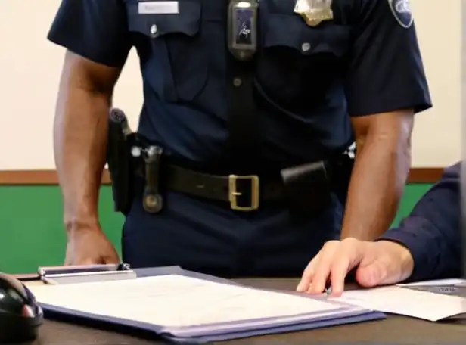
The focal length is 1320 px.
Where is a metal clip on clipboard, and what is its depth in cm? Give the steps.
Position in the image: (85, 273)
Endpoints: (38, 275), (134, 271)
Span in pixels = √((134 − 38)² + (275 − 271)²) = 96 px
True span ≈ 10.5 cm
Depth = focal length × true span / span in pixels = 1320 × 10.5 / 96 = 144.4 cm
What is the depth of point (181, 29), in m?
1.981
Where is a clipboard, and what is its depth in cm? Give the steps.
Position in the image: (202, 333)
Endpoints: (45, 312), (383, 318)
Span in pixels = √((383 − 45)² + (318 − 312)²) = 338 px
True span ≈ 30.3 cm
Depth = focal length × true span / span in pixels = 1320 × 30.3 / 338 = 118.3 cm
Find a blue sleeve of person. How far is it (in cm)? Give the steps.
Position in the image: (435, 230)
Endpoints: (424, 278), (447, 168)
Span in pixels = √((447 − 424)² + (278 − 168)²) = 112 px
True span ≈ 13.5 cm
Depth = focal length × true span / span in pixels = 1320 × 13.5 / 112 = 159.1 cm
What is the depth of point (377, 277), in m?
1.467
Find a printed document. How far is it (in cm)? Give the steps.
Position in the image: (182, 302)
Endpoints: (32, 290), (359, 309)
Span in pixels = √((359 − 32)² + (309 − 290)²) = 328 px
True span ≈ 31.8 cm
Depth = focal length × true span / span in pixels = 1320 × 31.8 / 328 = 128.0 cm
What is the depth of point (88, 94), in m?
2.110
